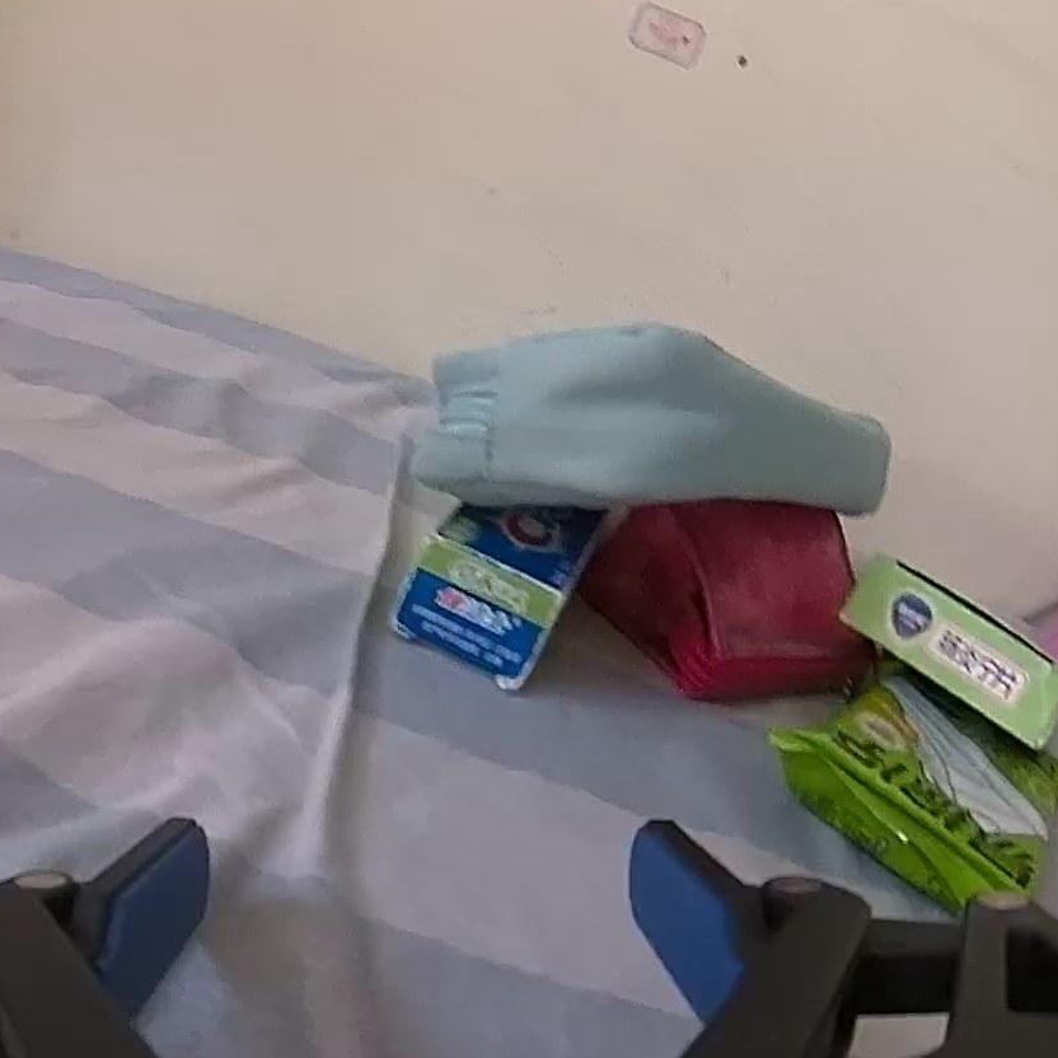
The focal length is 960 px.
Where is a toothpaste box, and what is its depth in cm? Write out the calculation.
Pixel: (491, 583)
Edges: (430, 538), (564, 605)
Size in pixels = sqrt((564 - 430)^2 + (605 - 538)^2) = 150 px
Real size: about 3.5 cm
Depth = focal length * real size / size in pixels = 960 * 3.5 / 150 = 22.4 cm
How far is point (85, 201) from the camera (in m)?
0.435
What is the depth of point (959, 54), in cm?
33.0
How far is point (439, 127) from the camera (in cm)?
39.5
